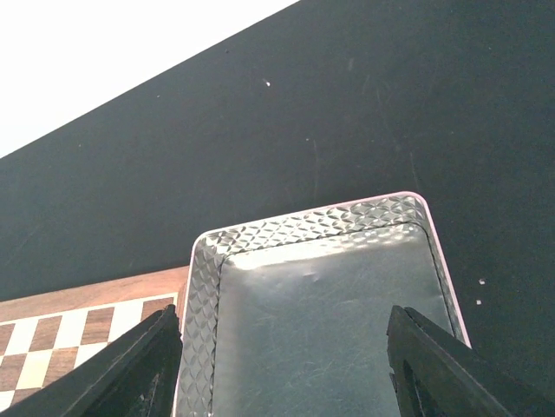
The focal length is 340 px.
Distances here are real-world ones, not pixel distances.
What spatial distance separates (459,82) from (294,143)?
0.160m

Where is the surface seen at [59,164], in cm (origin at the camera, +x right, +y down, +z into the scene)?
(-31.5, -6.6, 49.3)

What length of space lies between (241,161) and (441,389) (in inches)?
12.26

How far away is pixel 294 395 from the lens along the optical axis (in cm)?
22.6

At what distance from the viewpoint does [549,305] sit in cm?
20.1

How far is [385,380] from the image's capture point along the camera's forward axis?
211 mm

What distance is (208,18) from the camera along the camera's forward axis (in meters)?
0.498

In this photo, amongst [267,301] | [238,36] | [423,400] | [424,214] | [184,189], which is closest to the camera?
[423,400]

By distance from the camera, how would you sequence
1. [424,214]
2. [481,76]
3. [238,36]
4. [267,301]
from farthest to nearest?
[238,36] > [481,76] > [267,301] > [424,214]

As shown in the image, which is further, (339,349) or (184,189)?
(184,189)

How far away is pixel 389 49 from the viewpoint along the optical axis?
359mm

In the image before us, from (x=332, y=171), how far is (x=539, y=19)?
0.234m

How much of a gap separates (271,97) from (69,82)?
14.07 inches

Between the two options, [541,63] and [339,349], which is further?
[541,63]

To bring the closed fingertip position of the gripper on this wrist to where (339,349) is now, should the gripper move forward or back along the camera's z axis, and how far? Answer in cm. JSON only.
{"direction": "forward", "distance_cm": 13.4}

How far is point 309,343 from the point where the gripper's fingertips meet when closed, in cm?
15.7

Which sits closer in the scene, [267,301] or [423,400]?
[423,400]

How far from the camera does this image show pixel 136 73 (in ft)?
1.776

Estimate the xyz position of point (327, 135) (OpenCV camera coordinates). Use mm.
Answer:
(52, -73, 332)

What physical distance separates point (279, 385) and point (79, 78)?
539 mm

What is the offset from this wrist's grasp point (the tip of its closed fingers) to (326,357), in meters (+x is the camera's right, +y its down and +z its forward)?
(0.033, 0.067, 0.135)

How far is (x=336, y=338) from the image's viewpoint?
0.767 ft

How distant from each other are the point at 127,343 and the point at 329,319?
0.192 metres

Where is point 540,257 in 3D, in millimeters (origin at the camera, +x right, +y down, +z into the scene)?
(171, 31, 214)

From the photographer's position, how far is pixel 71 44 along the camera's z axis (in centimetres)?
48.7

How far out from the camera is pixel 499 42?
0.311 metres

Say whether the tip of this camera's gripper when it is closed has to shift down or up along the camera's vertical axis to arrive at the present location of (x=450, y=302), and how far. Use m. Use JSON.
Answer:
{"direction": "down", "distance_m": 0.021}
